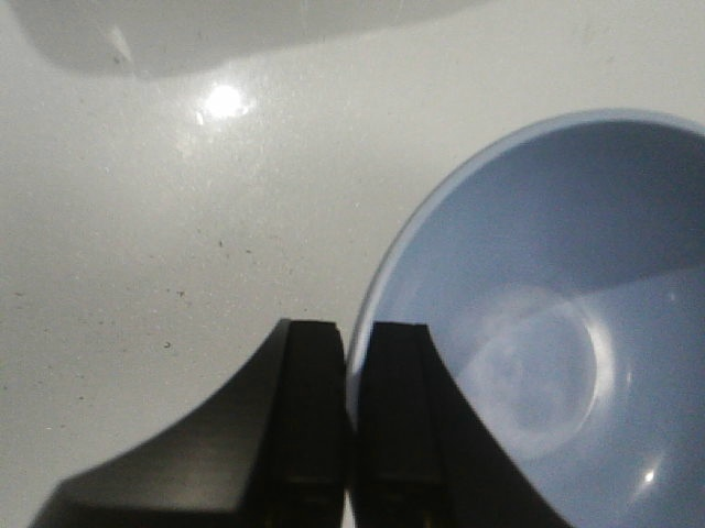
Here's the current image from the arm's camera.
### Okay, pixel (223, 450) versus pixel (614, 268): which one's closer to the camera? Answer in JSON.
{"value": "pixel (223, 450)"}

### From where the camera sits, does pixel (31, 238) lie nearer than pixel (669, 272)? Answer in JSON.
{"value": false}

### I'd like the distance from the camera to pixel (148, 267). Give it in centimeters. Answer in JSON.
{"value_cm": 24.5}

### Pixel (320, 344) closer than pixel (234, 74)? Answer in JSON.
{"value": true}

